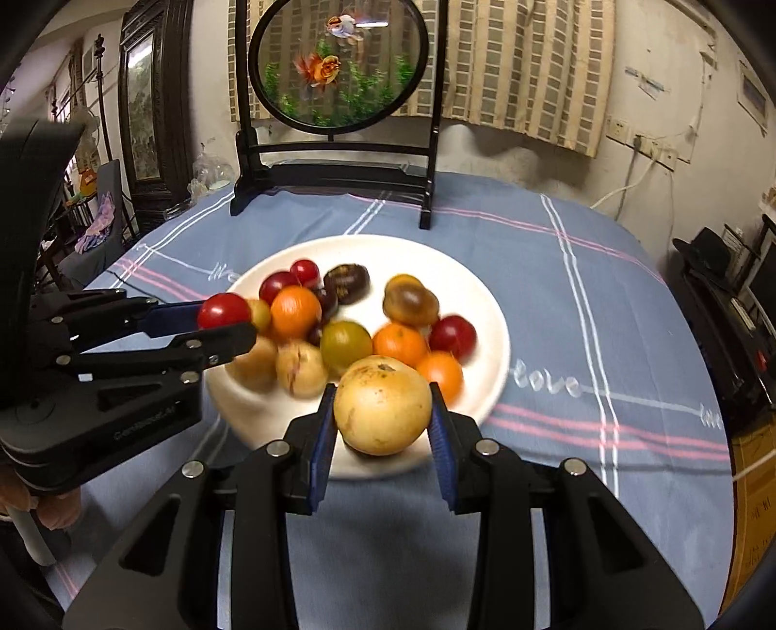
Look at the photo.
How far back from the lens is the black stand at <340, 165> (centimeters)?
46.2 centimeters
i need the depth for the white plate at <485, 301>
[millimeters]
260 millimeters
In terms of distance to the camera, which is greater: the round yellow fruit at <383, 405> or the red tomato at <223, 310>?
The red tomato
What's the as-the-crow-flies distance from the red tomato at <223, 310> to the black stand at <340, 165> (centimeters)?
40.7 centimeters
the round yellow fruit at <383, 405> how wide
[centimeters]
3.4 centimeters
